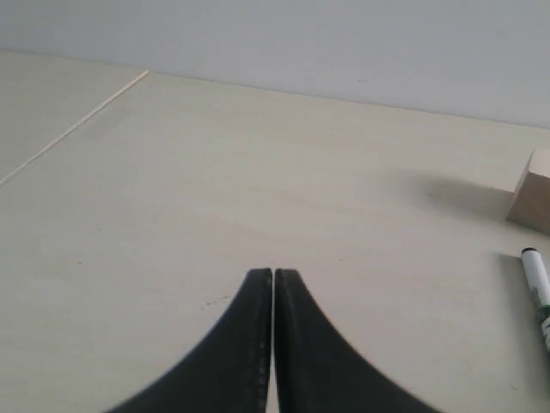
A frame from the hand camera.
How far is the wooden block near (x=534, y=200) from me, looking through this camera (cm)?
41.3 cm.
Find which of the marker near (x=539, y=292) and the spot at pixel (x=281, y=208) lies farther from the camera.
The spot at pixel (x=281, y=208).
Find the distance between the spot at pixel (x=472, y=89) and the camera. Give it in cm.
61.8 cm.
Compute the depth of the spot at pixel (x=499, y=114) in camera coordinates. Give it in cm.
63.0 cm.
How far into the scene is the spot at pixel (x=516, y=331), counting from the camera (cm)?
32.4 cm.
